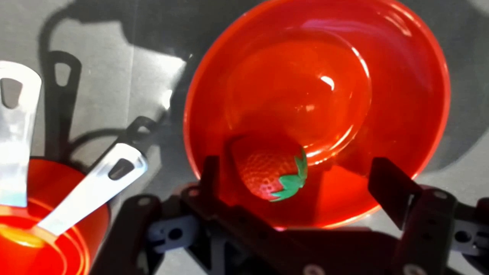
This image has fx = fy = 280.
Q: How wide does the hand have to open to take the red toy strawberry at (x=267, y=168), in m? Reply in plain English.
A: The real-world width of the red toy strawberry at (x=267, y=168) is close to 0.046m.
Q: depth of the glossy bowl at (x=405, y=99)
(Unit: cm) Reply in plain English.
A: The glossy bowl at (x=405, y=99) appears at a camera distance of 17.1cm.
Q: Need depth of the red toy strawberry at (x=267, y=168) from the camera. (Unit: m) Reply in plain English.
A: The red toy strawberry at (x=267, y=168) lies at roughly 0.168m from the camera.
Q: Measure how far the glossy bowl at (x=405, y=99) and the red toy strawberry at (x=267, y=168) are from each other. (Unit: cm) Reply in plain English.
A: The direct distance between the glossy bowl at (x=405, y=99) and the red toy strawberry at (x=267, y=168) works out to 9.4cm.
